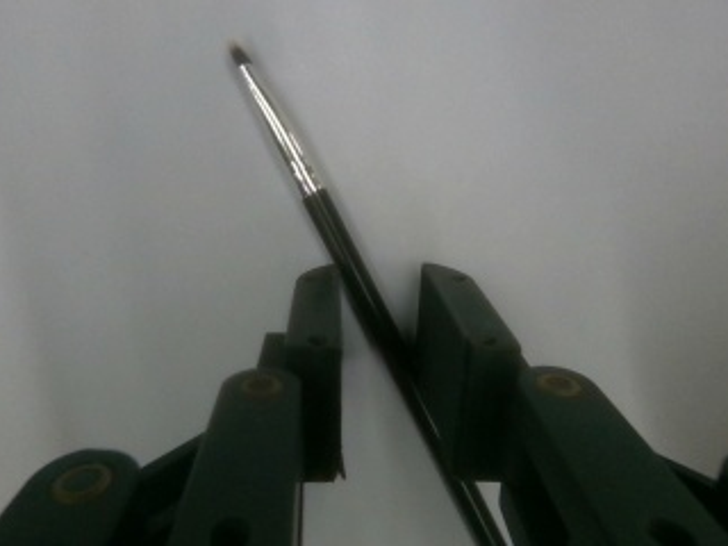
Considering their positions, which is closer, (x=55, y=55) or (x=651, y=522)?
(x=651, y=522)

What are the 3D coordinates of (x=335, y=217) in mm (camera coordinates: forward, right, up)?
(112, -7, 13)

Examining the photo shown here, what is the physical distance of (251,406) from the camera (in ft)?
0.203

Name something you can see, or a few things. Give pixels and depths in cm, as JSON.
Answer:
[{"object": "thin black paintbrush", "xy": [292, 160], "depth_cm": 11.2}]

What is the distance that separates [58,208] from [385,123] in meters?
0.078

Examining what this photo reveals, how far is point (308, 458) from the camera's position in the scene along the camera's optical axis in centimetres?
7.4

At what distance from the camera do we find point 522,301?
0.382ft

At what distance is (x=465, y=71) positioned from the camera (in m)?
0.113

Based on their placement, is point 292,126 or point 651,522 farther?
point 292,126

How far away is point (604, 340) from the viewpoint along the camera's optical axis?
11.8 cm

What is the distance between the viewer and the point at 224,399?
0.207ft

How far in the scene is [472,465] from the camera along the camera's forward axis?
76 mm

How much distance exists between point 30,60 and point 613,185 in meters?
0.136

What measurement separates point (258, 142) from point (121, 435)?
0.249 ft

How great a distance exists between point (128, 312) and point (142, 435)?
0.096 feet

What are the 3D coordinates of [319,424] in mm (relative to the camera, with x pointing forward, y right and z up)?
(73, -7, -22)

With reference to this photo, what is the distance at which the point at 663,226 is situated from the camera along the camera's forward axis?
11.7 cm

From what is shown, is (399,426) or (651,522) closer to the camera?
(651,522)
